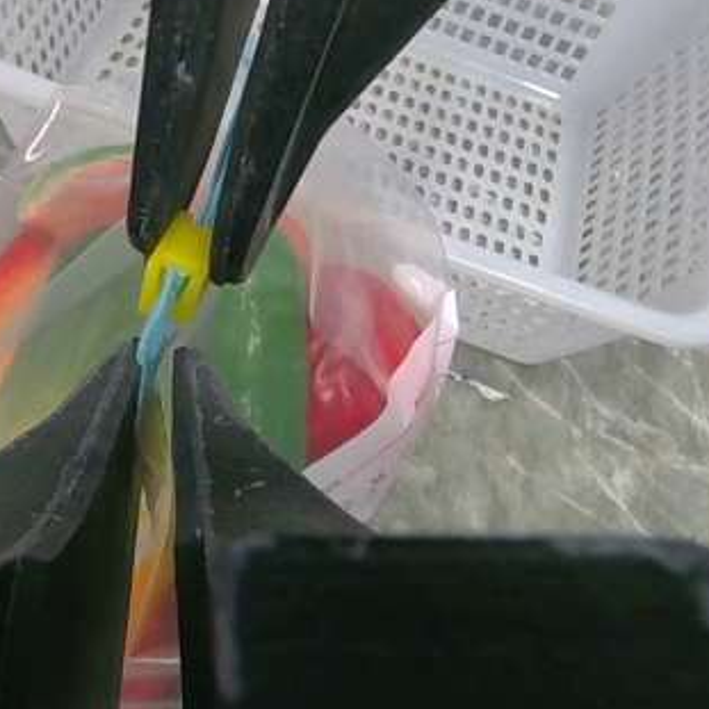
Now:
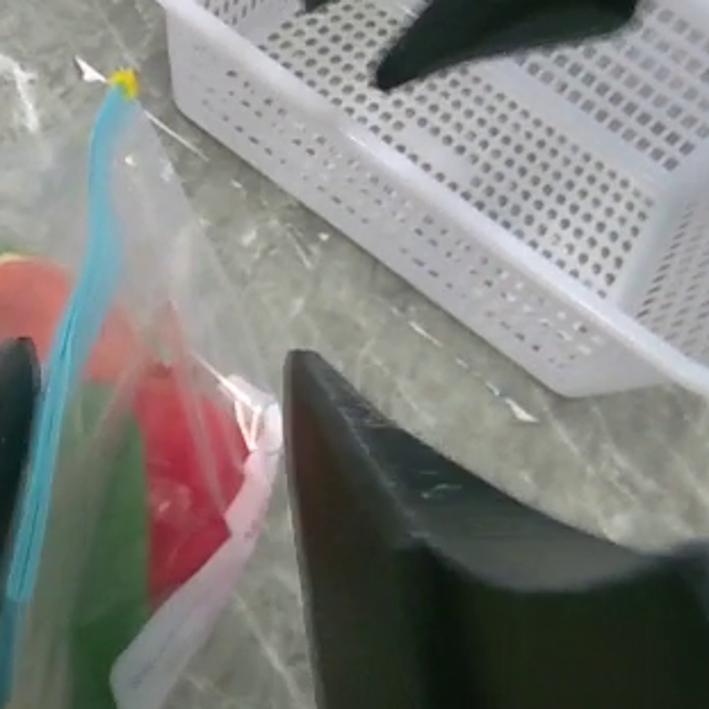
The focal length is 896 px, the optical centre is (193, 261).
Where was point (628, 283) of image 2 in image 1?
[560, 218]
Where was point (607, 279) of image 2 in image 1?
[539, 217]
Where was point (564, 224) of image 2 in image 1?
[478, 171]
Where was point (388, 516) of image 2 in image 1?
on the gripper
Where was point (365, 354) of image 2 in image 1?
hidden
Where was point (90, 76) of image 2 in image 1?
out of view
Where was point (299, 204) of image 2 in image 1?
hidden
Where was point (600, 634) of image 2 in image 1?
on the gripper
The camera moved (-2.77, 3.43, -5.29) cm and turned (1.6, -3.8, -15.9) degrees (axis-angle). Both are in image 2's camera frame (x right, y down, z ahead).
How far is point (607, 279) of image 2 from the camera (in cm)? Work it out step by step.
Same point in image 1: (539, 217)
Lens distortion: small
Corrected for the turn = (539, 217) rotated by (-1.6, 3.8, 15.9) degrees = (604, 348)
Shift in y = 348 - 279 = 69 px
Pixels from centre = 348 - 261 = 87 px
Depth = (focal length · move down - pixels from centre · move ahead) / shift = (896 · 3.43 - 87 · (-5.29)) / 69 = (3073.28 - (-460.23)) / 69 = 3533.51 / 69 = 51.2 cm
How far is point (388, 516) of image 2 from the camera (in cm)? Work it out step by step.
Same point in image 1: it moves with the camera, so can't triangulate
Depth ≈ 8.1 cm
